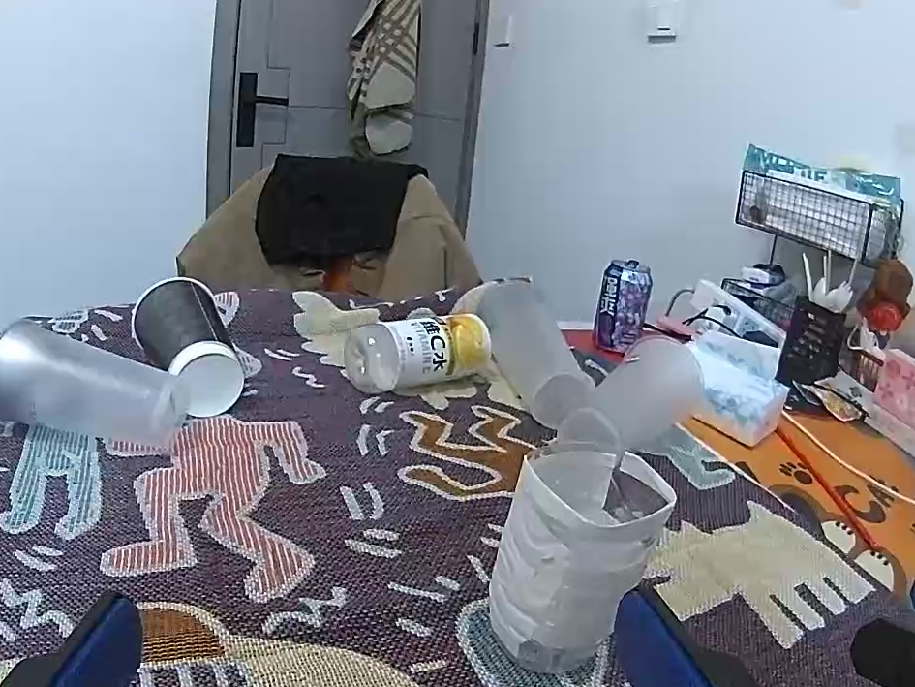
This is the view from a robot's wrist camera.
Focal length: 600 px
[request] If the image is rotated 180 degrees, which side of the frosted plastic cup seen at (45, 377) does the bottle seen at (415, 350) end up on: left or right?
[reply] Left
[request] Which way would a fan aimed from the black paper cup seen at (179, 328) at the bottle seen at (415, 350) push the air, right or left as seen by the camera?
[reply] Right
[request] For the longest reach from an image edge to the frosted plastic cup seen at (45, 377), should the arm enter from the left or right edge?
[reply] Right
